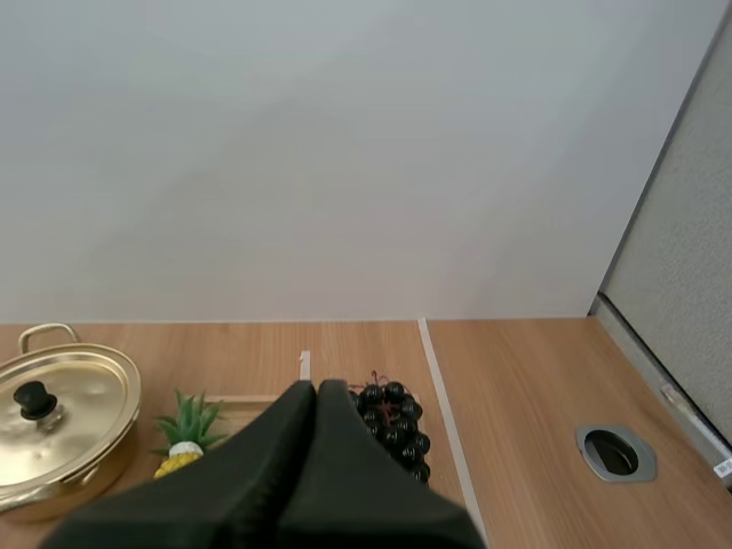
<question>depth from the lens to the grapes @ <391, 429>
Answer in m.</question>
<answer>0.409</answer>
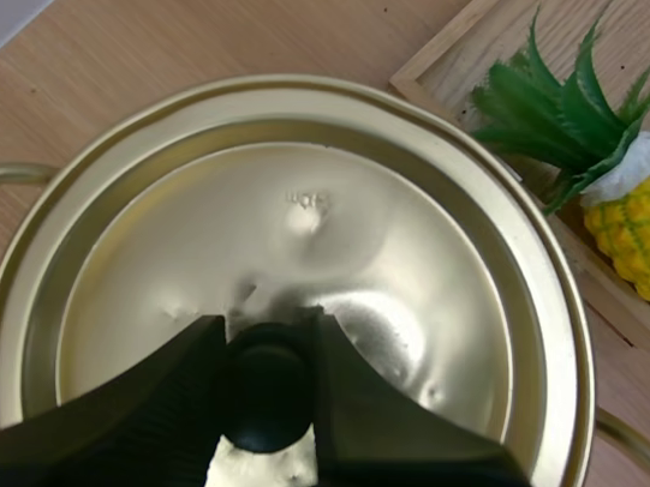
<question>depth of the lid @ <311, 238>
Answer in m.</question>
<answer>0.142</answer>
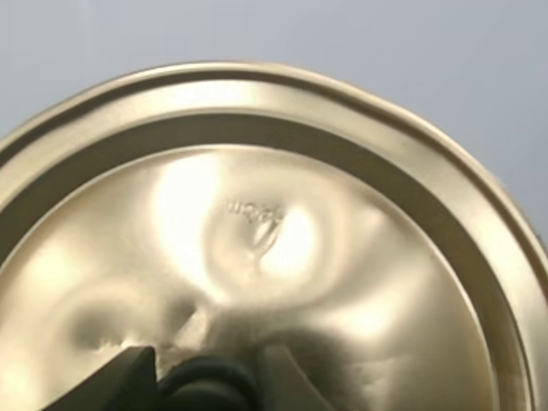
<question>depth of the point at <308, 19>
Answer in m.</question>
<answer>0.308</answer>
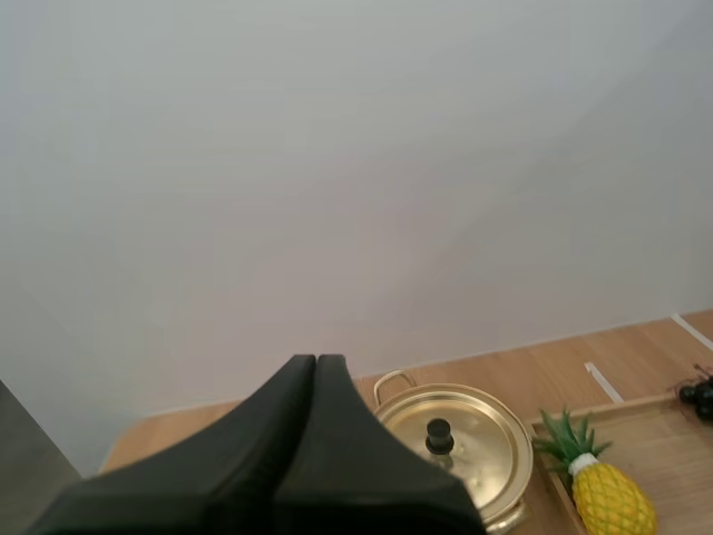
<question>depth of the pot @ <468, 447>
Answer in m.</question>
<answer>0.424</answer>
